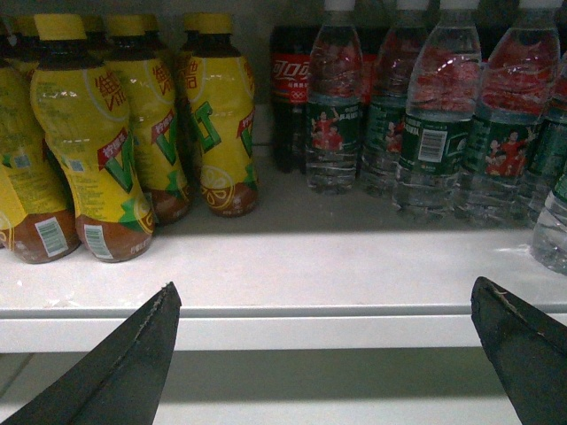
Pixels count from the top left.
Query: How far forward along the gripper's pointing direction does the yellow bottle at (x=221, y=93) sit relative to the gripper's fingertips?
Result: 270 mm ahead.
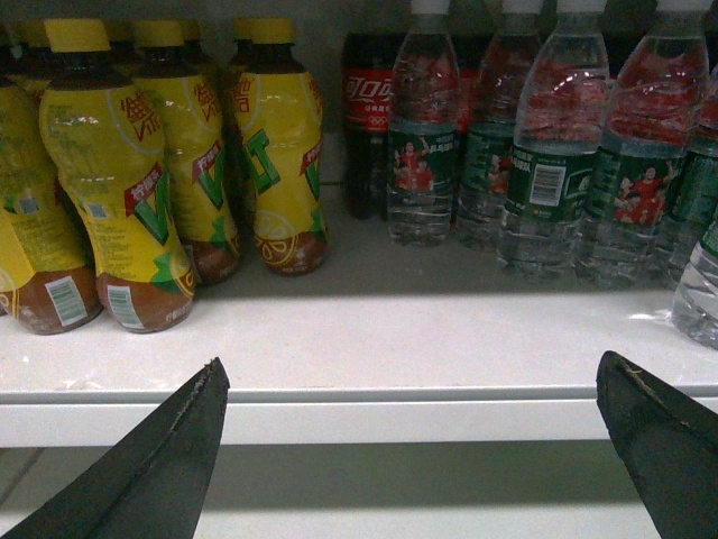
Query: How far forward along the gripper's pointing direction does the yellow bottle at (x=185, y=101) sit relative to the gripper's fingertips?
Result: 260 mm ahead.
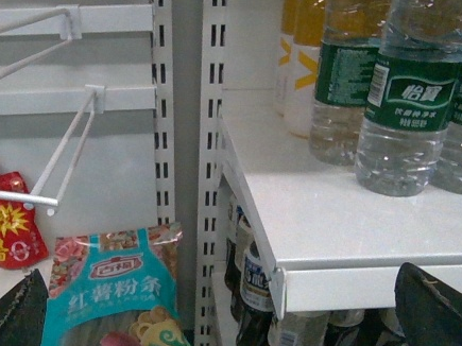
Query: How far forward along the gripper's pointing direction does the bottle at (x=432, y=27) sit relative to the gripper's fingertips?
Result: 249 mm ahead.
